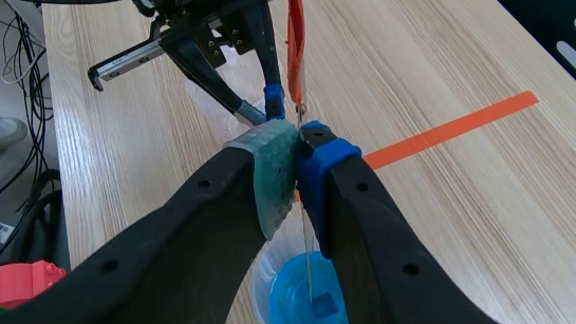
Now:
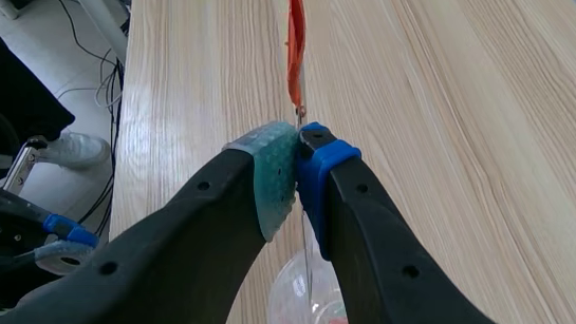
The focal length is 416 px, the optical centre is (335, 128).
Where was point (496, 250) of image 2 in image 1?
[355, 64]
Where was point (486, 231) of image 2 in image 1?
[348, 54]
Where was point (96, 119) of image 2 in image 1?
[6, 103]
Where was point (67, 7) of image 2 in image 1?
out of view
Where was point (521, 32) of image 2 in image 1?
out of view
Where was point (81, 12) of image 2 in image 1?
out of view
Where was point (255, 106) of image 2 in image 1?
hidden
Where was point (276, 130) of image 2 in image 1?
on the gripper
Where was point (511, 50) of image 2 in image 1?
out of view
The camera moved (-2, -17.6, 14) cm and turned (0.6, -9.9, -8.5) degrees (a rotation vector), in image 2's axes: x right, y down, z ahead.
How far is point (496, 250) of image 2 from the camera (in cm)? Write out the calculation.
Match in image 1: (355, 64)
Lens distortion: small
Without the rotation = (355, 64) rotated by (-0.6, 9.9, 8.5) degrees = (437, 76)
Disparity in y = 76 - 250 = -174 px
Pixels from centre = 76 - 128 = -52 px
Depth = (focal length * move down - pixels from centre * move ahead) / disparity = (416 * (-17.6) - (-52) * 14) / (-174) = (-7321.6 - (-728)) / (-174) = -6593.6 / (-174) = 37.9 cm
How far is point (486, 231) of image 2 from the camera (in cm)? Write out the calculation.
Match in image 1: (348, 54)
Lens distortion: small
Without the rotation = (348, 54) rotated by (-0.6, 9.9, 8.5) degrees = (432, 65)
Disparity in y = 65 - 231 = -166 px
Pixels from centre = 65 - 128 = -63 px
Depth = (focal length * move down - pixels from centre * move ahead) / disparity = (416 * (-17.6) - (-63) * 14) / (-166) = (-7321.6 - (-882)) / (-166) = -6439.6 / (-166) = 38.8 cm
